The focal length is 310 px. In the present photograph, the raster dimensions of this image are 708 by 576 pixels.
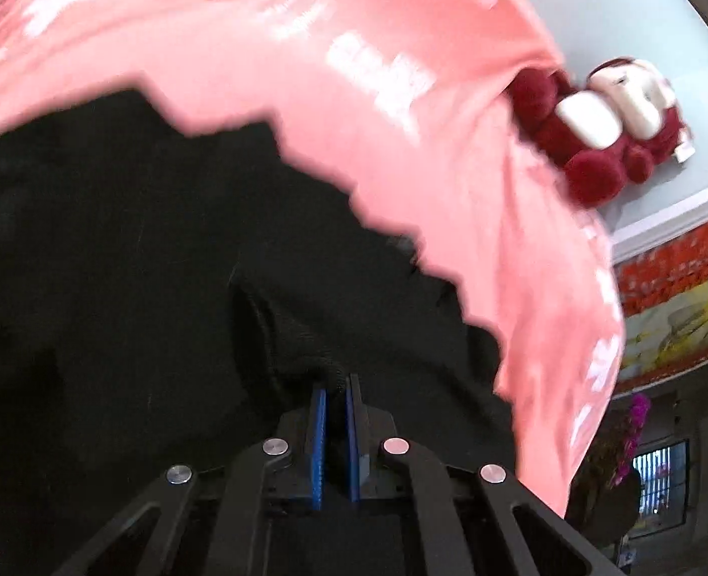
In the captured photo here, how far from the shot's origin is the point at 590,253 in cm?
52.1

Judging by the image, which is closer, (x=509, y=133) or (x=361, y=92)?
(x=361, y=92)

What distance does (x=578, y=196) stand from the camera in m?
0.584

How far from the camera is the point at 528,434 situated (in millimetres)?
387

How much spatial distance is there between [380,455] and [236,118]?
0.767 ft

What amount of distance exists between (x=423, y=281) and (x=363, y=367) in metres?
0.101

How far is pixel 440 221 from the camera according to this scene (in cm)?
40.2

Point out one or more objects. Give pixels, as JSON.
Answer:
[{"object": "dark red plush toy", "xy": [598, 121]}]

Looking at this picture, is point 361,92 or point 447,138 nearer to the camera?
point 361,92

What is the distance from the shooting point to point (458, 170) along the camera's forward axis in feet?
1.863

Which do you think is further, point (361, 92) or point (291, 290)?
point (361, 92)

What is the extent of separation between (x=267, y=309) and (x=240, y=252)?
34 mm

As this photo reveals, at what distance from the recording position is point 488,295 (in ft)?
1.597

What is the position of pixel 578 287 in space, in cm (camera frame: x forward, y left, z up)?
(46.9, -41.4, 0.8)

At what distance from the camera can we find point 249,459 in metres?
0.067

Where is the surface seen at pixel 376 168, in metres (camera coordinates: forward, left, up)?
(0.321, -0.026, 0.129)

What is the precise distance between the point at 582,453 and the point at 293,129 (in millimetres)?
791

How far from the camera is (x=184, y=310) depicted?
119mm
